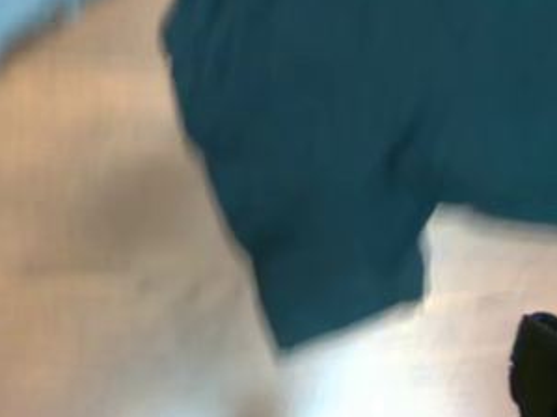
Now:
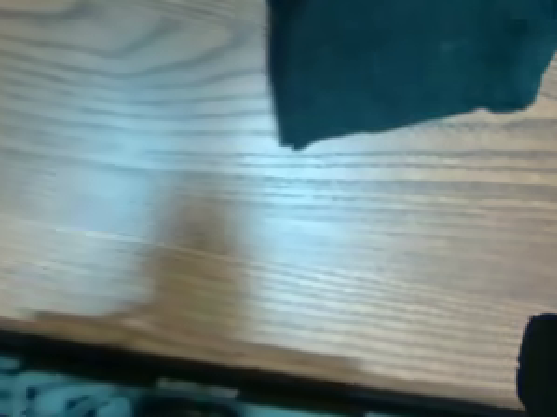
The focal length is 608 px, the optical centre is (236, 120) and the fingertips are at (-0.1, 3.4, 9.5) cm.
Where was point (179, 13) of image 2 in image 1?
[204, 277]
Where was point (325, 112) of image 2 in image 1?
[301, 322]
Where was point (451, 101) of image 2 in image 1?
[376, 301]
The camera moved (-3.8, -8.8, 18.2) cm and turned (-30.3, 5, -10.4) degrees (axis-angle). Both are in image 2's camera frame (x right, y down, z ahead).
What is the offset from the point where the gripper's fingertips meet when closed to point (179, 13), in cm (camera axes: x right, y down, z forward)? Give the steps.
Match in image 1: (204, 277)
Lens distortion: small
Without the rotation = (204, 277) rotated by (30.3, -5, 10.4) degrees = (151, -65)
Parallax in y = -65 - 13 = -78 px
Pixels from centre = -65 - 120 = -185 px
Depth = (focal length × move down - pixels from centre × move ahead) / parallax = (608 × (-8.8) - (-185) × 18.2) / (-78) = (-5350.4 - (-3367)) / (-78) = -1983.4 / (-78) = 25.4 cm
Right of the camera = (x - centre x) × depth / focal length = (179 - 236) × 25.4 / 608 = -2.4 cm
Down from the camera = (y - centre y) × depth / focal length = (13 - 120) × 25.4 / 608 = -4.5 cm
From the fingertips = (right, down, depth) - fingertips = (-2.4, -4.5, 25.4) - (-0.1, 3.4, 9.5) = (-2.3, -7.9, 15.9) cm
Between the fingers? no
